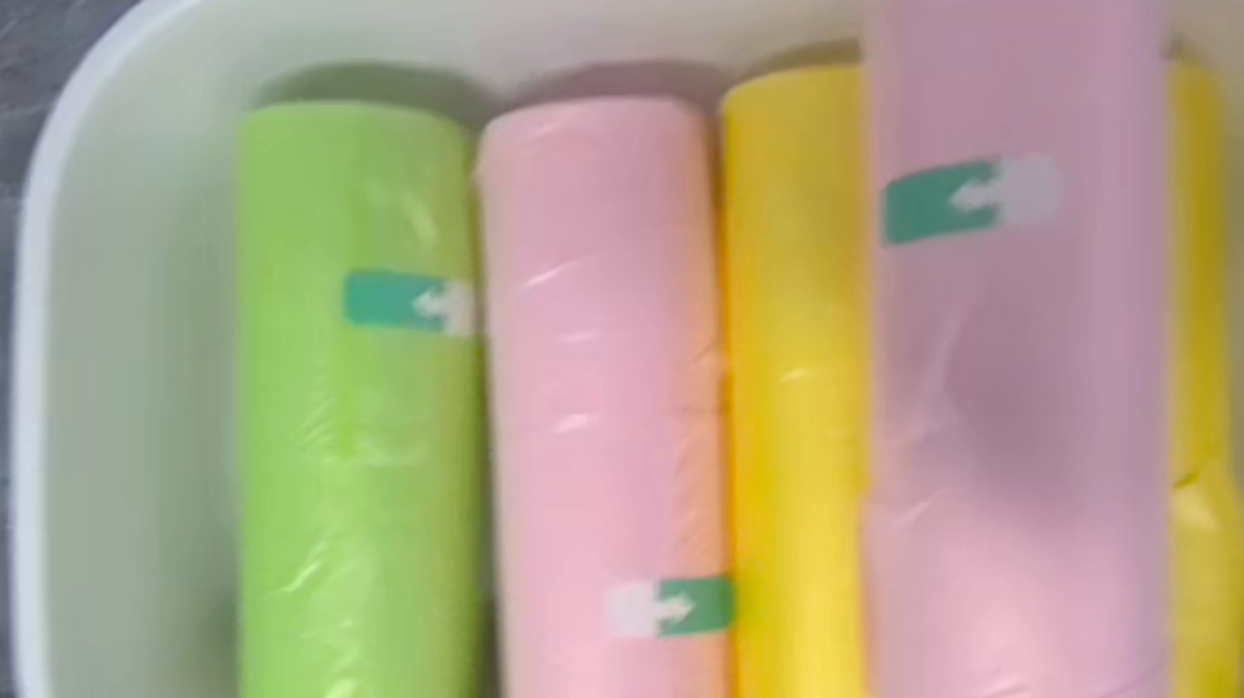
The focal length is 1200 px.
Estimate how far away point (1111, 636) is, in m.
0.181
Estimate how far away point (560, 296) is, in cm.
23.0
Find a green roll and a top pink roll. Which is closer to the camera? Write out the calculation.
Green roll: pixel (359, 486), depth ~ 22.9 cm
Top pink roll: pixel (1022, 410), depth ~ 18.2 cm
Comparison: 18.2 < 22.9
Closer to the camera: top pink roll
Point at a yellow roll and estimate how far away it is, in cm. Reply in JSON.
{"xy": [790, 447], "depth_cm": 22.4}
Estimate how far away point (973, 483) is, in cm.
18.3
